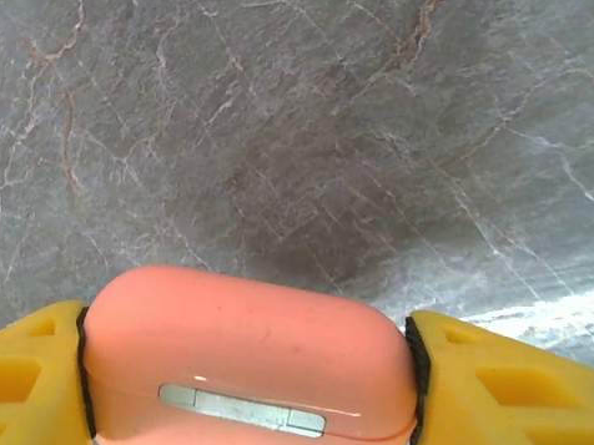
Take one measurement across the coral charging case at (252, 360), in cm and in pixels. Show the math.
Real size ~ 5.3 cm
Endpoints: (84, 360), (411, 360)
Apparent size = 411 - 84 = 327 px
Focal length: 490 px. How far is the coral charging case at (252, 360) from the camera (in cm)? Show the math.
Distance = focal length * real size / apparent size = 490 * 5.3 / 327 = 7.9 cm
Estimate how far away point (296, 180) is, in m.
0.12
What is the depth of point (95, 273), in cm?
14.6
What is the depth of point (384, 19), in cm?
10.2
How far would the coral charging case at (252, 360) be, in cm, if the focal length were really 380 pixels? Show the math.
Distance = focal length * real size / apparent size = 380 * 5.3 / 327 = 6.2 cm
